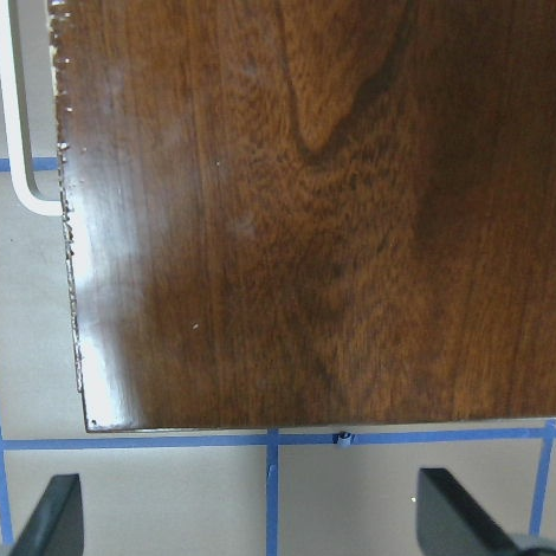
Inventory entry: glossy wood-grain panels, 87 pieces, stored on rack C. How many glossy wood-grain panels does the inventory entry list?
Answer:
The entry lists 87 pieces.
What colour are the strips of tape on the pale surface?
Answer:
Blue
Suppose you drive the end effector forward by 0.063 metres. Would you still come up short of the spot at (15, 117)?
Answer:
yes
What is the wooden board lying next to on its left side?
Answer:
The board is next to a curved white bar or tube on its left.
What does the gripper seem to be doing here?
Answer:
Approaching a wooden board
